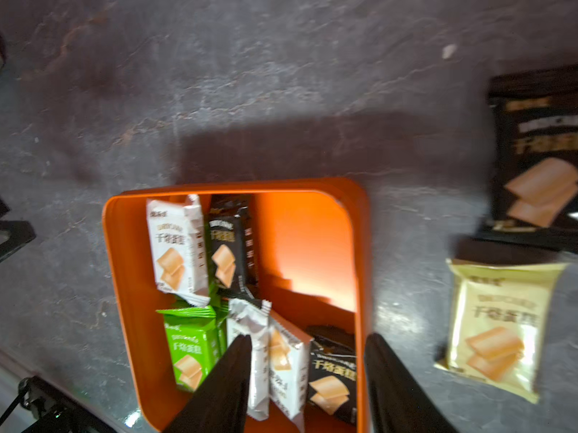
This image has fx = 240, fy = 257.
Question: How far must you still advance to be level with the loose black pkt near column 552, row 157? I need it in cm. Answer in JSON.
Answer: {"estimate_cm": 5.7}

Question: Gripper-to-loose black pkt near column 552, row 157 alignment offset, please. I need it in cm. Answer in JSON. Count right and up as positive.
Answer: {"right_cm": 12.1, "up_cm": 5.7}

